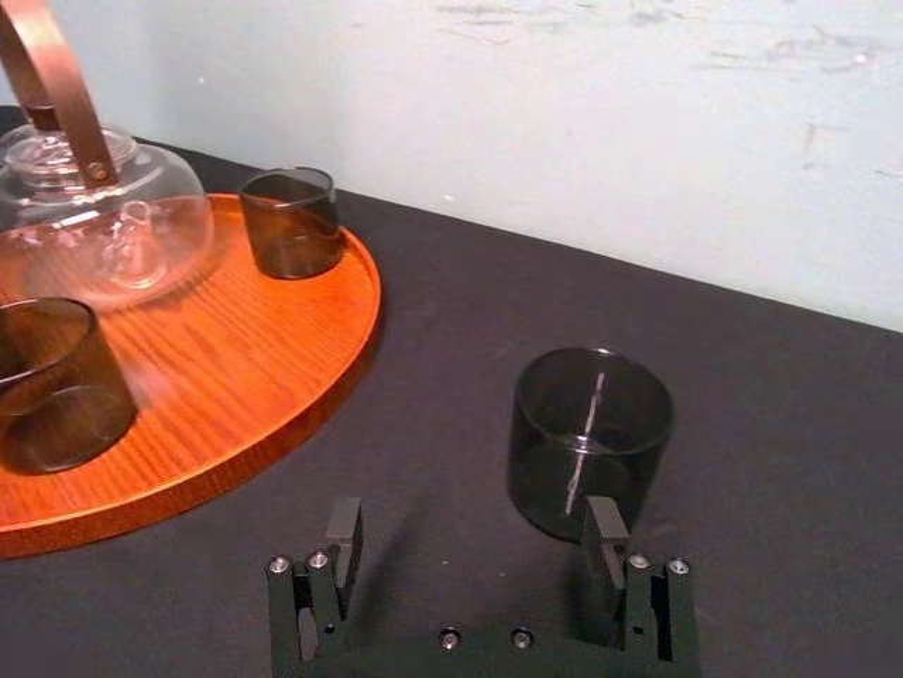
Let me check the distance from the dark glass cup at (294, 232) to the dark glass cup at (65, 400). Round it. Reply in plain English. Measured in 3D, the distance from the dark glass cup at (294, 232) to the dark glass cup at (65, 400) is 0.18 metres.
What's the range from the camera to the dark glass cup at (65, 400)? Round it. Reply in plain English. The distance between the lens and the dark glass cup at (65, 400) is 0.25 metres.
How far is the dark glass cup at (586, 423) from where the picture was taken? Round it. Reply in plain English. The distance between the lens and the dark glass cup at (586, 423) is 0.27 metres.
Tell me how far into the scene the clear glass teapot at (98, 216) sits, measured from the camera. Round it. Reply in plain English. The camera sees the clear glass teapot at (98, 216) at a depth of 0.33 metres.
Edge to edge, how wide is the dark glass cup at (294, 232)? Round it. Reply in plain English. Measured across, the dark glass cup at (294, 232) comes to 0.06 metres.
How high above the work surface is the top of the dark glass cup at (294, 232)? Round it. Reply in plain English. Measured up from the work surface, the highest point of the dark glass cup at (294, 232) is at 0.06 metres.
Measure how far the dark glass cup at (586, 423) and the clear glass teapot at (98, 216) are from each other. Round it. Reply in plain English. Straight-line distance, the dark glass cup at (586, 423) to the clear glass teapot at (98, 216): 0.31 metres.
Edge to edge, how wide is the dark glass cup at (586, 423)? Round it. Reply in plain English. The width of the dark glass cup at (586, 423) is 0.06 metres.
